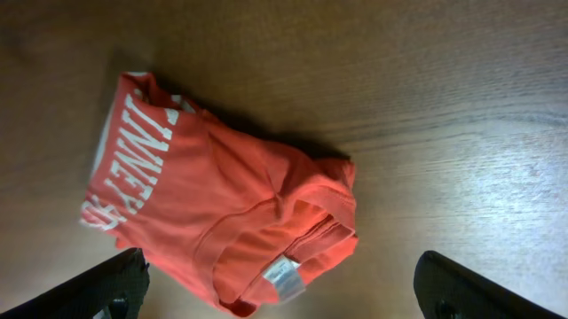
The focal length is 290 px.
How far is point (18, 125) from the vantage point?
30.9 centimetres

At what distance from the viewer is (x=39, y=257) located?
1.466ft

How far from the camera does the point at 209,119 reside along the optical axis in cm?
22.9

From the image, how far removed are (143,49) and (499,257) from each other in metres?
0.35

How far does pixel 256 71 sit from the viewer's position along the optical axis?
8.66 inches

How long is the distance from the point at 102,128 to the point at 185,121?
129mm

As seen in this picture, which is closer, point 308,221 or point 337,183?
point 337,183

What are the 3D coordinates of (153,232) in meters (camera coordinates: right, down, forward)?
(-0.122, 0.071, 0.274)

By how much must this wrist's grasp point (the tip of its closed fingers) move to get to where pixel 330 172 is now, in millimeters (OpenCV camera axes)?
(38, -24, 130)

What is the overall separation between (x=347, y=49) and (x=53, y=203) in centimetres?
40.0

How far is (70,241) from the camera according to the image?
40.2 centimetres

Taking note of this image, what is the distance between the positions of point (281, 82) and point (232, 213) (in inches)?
4.55

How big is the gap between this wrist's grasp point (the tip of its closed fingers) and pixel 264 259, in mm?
185

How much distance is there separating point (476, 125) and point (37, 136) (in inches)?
16.44

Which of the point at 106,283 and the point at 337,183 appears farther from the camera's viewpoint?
the point at 337,183

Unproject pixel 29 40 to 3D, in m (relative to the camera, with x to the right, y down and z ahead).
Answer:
(-0.222, -0.104, 0.252)

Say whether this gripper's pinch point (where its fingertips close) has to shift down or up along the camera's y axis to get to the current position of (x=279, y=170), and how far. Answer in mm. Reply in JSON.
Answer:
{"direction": "up", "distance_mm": 25}

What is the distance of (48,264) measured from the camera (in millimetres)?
452

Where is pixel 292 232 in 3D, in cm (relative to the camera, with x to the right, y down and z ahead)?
(1.0, 6.5, 25.3)

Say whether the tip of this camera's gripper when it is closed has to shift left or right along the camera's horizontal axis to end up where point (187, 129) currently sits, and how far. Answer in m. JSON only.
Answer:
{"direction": "left", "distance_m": 0.069}

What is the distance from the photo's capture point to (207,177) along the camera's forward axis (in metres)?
0.23

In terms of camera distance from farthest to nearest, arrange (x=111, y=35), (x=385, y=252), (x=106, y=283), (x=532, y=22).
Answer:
1. (x=385, y=252)
2. (x=111, y=35)
3. (x=532, y=22)
4. (x=106, y=283)

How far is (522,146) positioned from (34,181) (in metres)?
0.50

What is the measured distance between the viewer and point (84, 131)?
0.29m

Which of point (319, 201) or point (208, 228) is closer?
point (319, 201)

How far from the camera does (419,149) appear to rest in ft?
0.73

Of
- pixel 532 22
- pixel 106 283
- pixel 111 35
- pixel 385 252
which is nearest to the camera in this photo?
pixel 106 283
